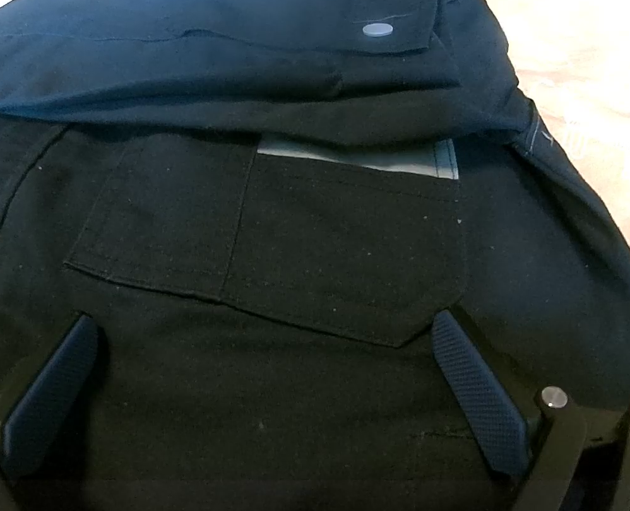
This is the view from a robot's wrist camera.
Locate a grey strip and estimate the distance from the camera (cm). (361,159), 14.4 centimeters
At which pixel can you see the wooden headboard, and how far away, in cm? not in the image
